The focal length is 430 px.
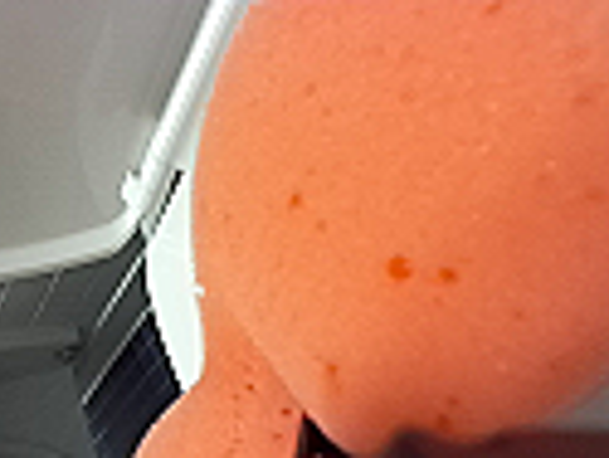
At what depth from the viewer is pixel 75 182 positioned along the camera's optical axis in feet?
0.86

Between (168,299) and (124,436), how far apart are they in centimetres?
98.5

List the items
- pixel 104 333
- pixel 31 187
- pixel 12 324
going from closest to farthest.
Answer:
pixel 31 187 < pixel 12 324 < pixel 104 333

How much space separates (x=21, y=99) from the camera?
0.23 meters

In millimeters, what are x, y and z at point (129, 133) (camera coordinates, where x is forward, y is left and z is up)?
(263, 111, 60)

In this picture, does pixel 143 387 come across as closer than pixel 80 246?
No

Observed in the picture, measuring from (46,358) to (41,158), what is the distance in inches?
30.46

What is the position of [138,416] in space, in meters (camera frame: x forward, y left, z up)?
(1.024, 0.411, -0.466)

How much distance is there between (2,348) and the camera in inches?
28.81

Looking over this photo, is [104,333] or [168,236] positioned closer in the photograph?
[168,236]

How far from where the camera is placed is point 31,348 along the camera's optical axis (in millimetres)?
790

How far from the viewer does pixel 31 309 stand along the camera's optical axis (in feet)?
2.49

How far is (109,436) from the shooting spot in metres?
1.10

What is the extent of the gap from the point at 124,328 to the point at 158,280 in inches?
33.07

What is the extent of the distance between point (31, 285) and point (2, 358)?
0.17m

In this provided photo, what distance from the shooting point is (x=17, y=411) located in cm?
79.2

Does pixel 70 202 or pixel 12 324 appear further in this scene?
pixel 12 324

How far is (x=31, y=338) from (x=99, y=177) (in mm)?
700

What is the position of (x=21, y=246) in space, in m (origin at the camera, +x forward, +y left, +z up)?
(0.260, 0.181, -0.011)

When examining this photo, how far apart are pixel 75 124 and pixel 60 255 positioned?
0.285ft

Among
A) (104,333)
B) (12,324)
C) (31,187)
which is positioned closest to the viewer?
(31,187)

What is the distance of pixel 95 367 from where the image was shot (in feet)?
3.52

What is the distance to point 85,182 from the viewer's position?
26.5 centimetres
